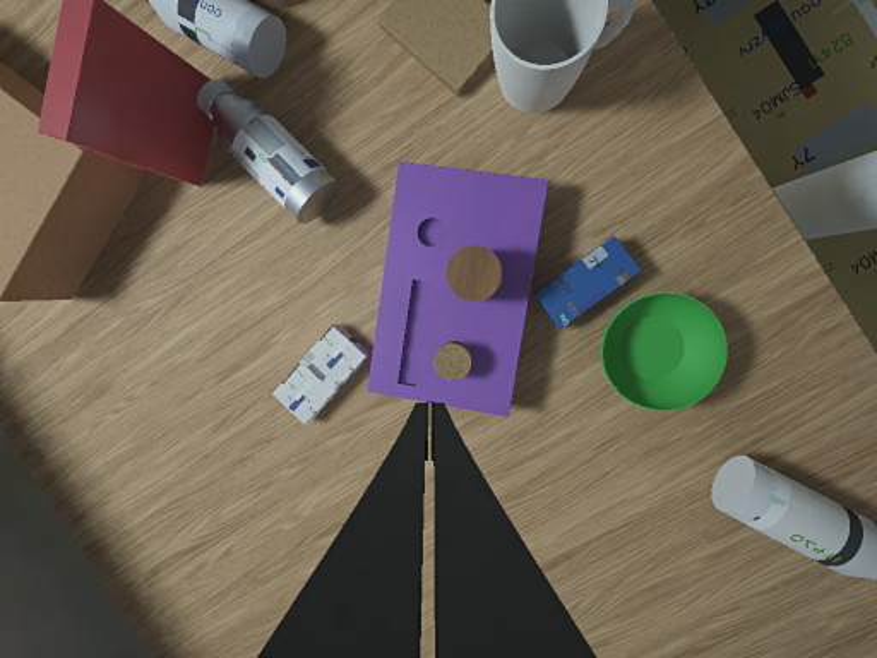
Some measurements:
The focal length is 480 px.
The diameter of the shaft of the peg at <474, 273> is 4.0 cm.
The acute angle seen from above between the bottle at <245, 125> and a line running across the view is 45 deg.
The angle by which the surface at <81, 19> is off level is 2 deg.
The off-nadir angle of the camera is 8 deg.
